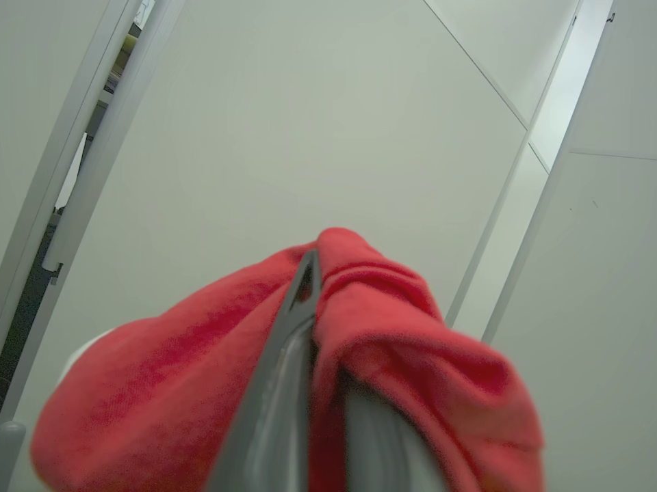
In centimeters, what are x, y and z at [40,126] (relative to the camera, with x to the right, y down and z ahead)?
(-37.2, -15.4, 42.0)

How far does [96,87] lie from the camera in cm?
44.4

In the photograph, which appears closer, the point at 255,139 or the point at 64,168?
the point at 64,168

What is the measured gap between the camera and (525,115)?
1.047m

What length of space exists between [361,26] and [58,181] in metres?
0.576

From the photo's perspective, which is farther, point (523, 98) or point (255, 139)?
point (523, 98)

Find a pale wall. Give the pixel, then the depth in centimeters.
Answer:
[304,102], 62.0 centimeters

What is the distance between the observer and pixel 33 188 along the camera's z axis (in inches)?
17.11

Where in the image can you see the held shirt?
(168, 382)

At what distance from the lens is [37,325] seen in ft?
1.578

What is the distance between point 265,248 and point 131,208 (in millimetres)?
246

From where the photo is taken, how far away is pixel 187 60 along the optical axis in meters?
0.492

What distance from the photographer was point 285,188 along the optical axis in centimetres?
65.9

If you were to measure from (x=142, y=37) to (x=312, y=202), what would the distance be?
0.390 m

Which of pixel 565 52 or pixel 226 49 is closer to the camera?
pixel 226 49

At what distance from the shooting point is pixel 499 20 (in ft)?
2.679

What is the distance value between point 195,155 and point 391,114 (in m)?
0.439

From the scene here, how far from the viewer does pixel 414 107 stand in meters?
0.789

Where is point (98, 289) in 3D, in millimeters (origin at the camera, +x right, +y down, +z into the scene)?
(-357, 68, 518)
